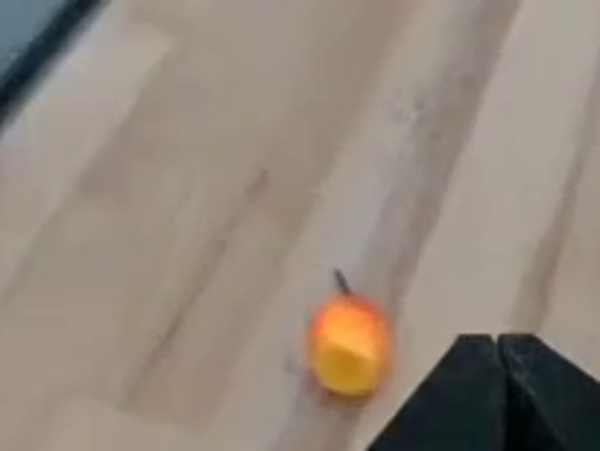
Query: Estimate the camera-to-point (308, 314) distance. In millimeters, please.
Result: 328
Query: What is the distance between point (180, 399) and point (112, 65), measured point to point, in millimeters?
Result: 170
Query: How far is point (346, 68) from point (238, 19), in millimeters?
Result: 61
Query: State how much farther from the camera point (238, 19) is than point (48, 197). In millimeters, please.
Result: 57
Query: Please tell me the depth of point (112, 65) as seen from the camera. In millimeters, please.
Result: 419
